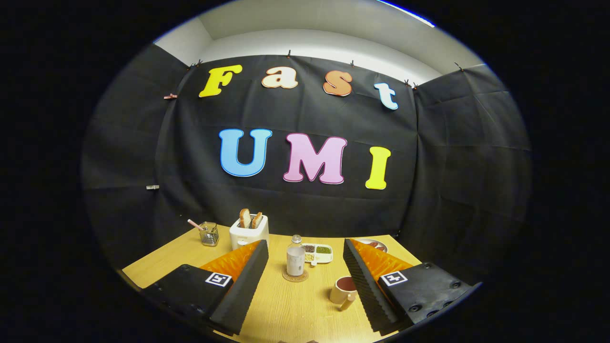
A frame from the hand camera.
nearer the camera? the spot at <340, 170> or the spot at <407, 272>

spot at <407, 272>

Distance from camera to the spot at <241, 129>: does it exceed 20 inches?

yes

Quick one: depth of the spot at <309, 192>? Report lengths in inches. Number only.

34.4

